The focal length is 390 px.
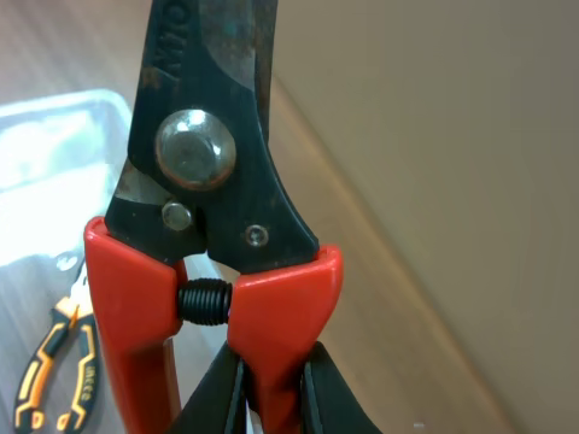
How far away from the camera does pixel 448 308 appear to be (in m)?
0.469

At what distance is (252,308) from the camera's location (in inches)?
3.09

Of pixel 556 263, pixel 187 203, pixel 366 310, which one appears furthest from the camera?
pixel 366 310

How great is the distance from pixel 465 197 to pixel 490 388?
24.3 centimetres

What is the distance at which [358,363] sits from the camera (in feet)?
1.375

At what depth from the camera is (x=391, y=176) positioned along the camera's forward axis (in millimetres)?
457

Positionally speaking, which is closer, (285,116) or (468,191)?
(468,191)

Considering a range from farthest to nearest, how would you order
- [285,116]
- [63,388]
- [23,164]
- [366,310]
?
[285,116]
[366,310]
[23,164]
[63,388]

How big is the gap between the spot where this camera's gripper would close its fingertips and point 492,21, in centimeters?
32.3

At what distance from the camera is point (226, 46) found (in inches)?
2.58

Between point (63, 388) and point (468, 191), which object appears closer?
point (63, 388)

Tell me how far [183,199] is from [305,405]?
0.044 metres

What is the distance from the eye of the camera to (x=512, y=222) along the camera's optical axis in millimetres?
363

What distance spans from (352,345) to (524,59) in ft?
1.008

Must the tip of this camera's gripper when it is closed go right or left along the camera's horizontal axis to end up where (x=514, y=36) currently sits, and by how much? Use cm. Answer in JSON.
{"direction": "right", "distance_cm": 17.3}

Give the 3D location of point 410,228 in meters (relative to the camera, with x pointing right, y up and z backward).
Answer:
(0.143, -0.013, -0.467)

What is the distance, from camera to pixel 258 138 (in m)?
0.070

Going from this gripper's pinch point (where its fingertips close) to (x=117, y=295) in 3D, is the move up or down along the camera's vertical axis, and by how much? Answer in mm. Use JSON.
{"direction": "up", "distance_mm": 18}

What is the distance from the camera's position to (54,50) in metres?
0.438

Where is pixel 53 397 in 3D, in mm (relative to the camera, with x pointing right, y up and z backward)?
(-191, -146, -307)

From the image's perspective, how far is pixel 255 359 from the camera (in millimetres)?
82

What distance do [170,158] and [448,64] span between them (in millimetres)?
344

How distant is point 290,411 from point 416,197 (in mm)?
387

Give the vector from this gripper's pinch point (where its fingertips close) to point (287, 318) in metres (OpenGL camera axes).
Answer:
(0.003, 0.014, 0.016)

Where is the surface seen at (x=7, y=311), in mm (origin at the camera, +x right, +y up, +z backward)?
(-239, -80, -320)

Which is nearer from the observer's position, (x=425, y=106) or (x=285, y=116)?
(x=425, y=106)
